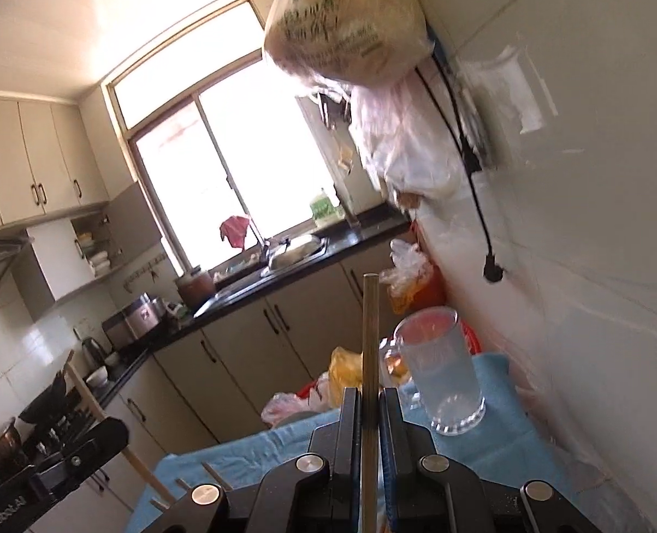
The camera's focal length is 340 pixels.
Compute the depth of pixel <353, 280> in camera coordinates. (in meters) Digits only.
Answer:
1.42
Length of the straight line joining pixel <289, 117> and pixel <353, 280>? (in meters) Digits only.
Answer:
1.11
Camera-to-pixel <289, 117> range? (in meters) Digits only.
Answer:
1.86
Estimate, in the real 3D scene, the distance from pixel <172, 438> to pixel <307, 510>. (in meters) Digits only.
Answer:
1.69
